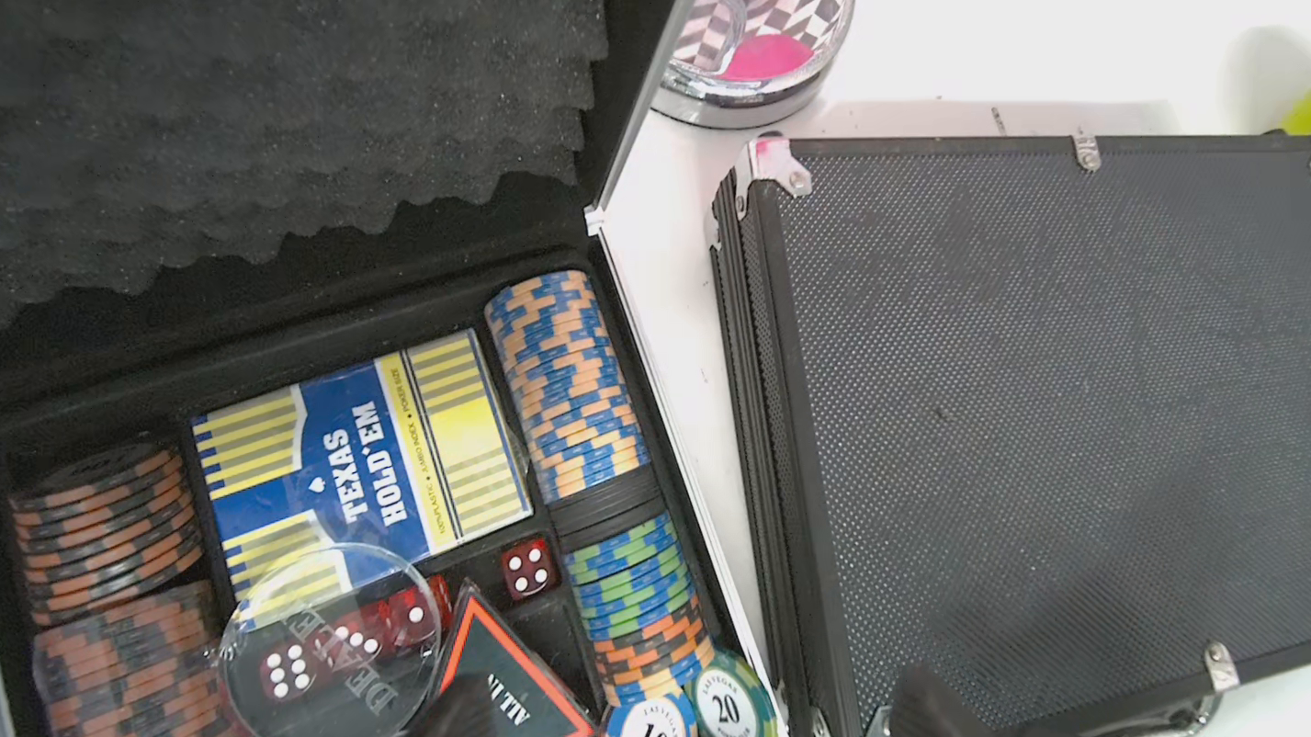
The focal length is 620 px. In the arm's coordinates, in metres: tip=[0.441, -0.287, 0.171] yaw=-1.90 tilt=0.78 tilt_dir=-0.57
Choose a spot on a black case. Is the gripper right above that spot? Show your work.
Black case: pixel (1090, 452)
Spot straight below the gripper: (548, 576)
Error right in the image: about 0.195 m
Error up in the image: about 0.039 m
Image right, in the arm's axes = (cos(yaw), sin(yaw)) = (cos(-1.90), sin(-1.90)) = (-0.323, -0.946)
Image up, in the arm's axes = (-sin(yaw), cos(yaw)) = (0.946, -0.323)
Move = error right * image right + error up * image up = 0.195 * (-0.323, -0.946) + 0.039 * (0.946, -0.323) = (-0.026, -0.197) m
Target = tip + move = (0.441, -0.287) + (-0.026, -0.197) = (0.415, -0.484) m
Distance to move = sqrt((-0.026)^2 + (-0.197)^2) = 0.199 m
Lined up (within 0.02 m)? 0.199 >= 0.02, so no
